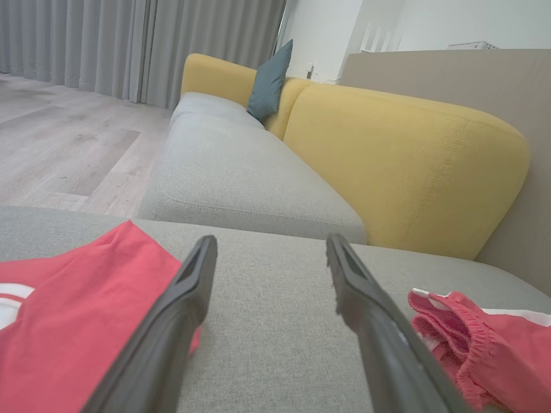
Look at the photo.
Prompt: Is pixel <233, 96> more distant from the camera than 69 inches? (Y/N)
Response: Y.

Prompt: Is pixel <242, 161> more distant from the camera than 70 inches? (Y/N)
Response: N.

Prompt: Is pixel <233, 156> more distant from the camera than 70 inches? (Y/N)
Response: N.

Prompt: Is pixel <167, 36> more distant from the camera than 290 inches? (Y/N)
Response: N.

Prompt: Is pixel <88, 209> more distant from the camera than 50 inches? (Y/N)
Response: N.

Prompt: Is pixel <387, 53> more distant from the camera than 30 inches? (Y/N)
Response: Y.

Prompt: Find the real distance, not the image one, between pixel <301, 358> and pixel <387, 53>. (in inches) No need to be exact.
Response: Approx. 60 inches.

